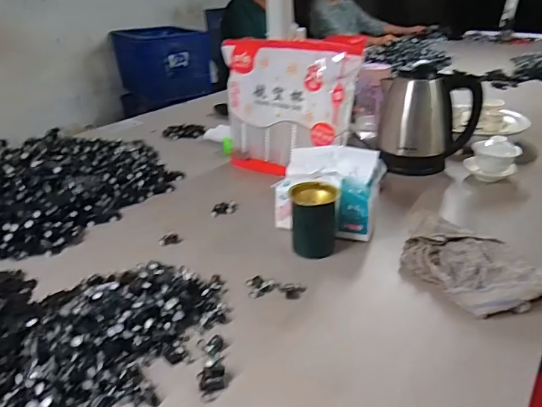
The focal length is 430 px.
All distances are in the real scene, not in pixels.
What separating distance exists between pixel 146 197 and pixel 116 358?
424 millimetres

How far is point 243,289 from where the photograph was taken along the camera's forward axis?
600mm

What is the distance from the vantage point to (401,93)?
2.965 ft

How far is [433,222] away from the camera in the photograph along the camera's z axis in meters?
0.652

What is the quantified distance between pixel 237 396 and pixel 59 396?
18.0cm

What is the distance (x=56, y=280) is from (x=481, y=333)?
0.591 meters

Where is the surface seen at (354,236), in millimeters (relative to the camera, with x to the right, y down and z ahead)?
(136, 54, 690)

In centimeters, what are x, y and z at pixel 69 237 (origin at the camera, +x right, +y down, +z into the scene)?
(-34.1, 5.8, 73.7)

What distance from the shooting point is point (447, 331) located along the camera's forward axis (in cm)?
52.4

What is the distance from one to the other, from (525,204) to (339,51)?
445mm

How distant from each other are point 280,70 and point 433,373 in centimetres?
61.3

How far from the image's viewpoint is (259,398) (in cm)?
45.2

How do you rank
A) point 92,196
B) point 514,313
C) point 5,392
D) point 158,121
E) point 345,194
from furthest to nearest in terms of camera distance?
point 158,121, point 92,196, point 345,194, point 514,313, point 5,392

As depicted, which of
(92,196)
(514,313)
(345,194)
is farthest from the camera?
(92,196)

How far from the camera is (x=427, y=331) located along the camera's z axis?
529 mm

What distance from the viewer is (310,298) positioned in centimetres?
58.0

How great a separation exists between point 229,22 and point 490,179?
54.85 inches

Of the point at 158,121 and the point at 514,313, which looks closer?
the point at 514,313

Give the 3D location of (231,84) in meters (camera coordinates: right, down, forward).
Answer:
(-0.085, -0.256, 0.924)

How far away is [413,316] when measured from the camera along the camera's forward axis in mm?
552

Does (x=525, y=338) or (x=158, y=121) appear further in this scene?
(x=158, y=121)

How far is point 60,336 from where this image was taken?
1.641ft

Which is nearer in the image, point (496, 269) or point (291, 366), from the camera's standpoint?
point (291, 366)
